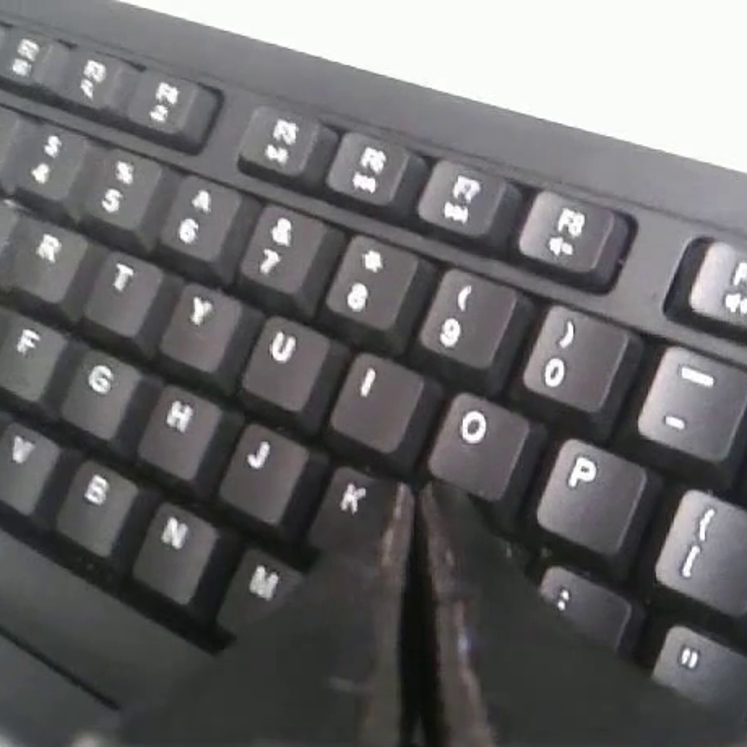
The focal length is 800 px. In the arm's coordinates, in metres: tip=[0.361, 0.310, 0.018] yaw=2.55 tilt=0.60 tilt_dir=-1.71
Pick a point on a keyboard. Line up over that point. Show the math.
Keyboard: at (205, 299)
Spot straight below the gripper: (432, 576)
Error right in the image ~ -0.045 m
Error up in the image ~ 0.049 m
Image right, in the arm's axes = (cos(yaw), sin(yaw)) = (cos(2.55), sin(2.55)) = (-0.830, 0.558)
Image up, in the arm's axes = (-sin(yaw), cos(yaw)) = (-0.558, -0.830)
Move = error right * image right + error up * image up = -0.045 * (-0.830, 0.558) + 0.049 * (-0.558, -0.830) = (0.010, -0.066) m
Goal = tip + move = (0.361, 0.310) + (0.010, -0.066) = (0.371, 0.244) m
Length of the move = sqrt(0.010**2 + (-0.066)**2) = 0.067 m
Lined up already (within 0.02 m)? 0.067 >= 0.02, so no
